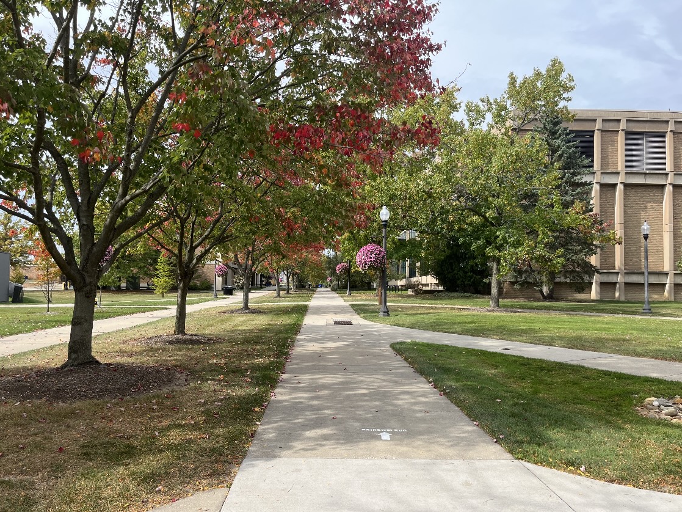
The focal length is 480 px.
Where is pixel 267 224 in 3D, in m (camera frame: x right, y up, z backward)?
(-1.72, 0.74, -11.35)

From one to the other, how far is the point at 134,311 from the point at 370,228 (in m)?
12.6

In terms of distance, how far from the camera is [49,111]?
549 cm

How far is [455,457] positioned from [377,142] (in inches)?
184

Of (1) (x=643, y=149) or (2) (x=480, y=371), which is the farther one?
(1) (x=643, y=149)

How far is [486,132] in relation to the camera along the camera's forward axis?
2378cm

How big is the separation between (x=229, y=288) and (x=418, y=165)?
4451cm

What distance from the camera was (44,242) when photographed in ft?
22.5

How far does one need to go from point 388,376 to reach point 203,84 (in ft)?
17.3

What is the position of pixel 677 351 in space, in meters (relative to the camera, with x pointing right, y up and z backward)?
(7.29, -2.06, -10.56)

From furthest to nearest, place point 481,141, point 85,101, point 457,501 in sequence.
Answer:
point 481,141
point 85,101
point 457,501

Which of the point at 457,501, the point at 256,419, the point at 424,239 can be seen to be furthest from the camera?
the point at 424,239

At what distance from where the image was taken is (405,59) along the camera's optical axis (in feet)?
22.0

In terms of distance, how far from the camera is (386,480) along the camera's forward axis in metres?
3.80

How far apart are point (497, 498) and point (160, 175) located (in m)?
5.68

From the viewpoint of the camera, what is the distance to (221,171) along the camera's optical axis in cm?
790

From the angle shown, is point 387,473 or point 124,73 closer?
point 387,473

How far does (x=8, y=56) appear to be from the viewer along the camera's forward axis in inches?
217

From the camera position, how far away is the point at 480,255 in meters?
25.1

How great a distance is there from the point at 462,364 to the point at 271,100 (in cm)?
571

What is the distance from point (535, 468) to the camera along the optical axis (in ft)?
13.5

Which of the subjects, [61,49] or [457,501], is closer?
[457,501]

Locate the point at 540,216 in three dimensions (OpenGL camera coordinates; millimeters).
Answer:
(9149, 1810, -22333)
